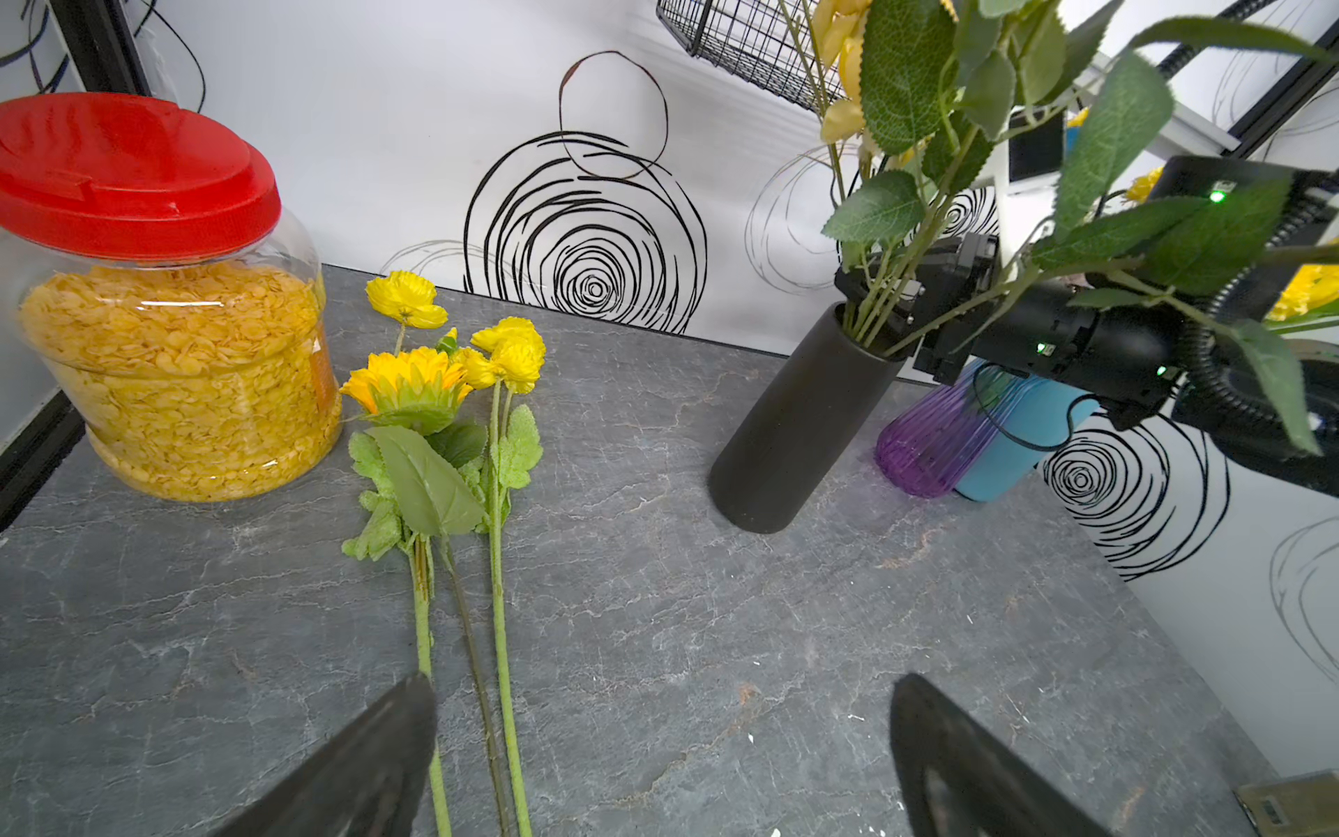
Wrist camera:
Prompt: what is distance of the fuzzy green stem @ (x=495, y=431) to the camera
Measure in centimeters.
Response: 40.5 centimeters.

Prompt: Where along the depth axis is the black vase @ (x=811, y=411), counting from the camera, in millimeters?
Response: 368 millimeters.

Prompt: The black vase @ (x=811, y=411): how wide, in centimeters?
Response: 7.8 centimeters.

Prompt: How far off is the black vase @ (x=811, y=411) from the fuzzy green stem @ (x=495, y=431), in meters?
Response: 0.265 meters.

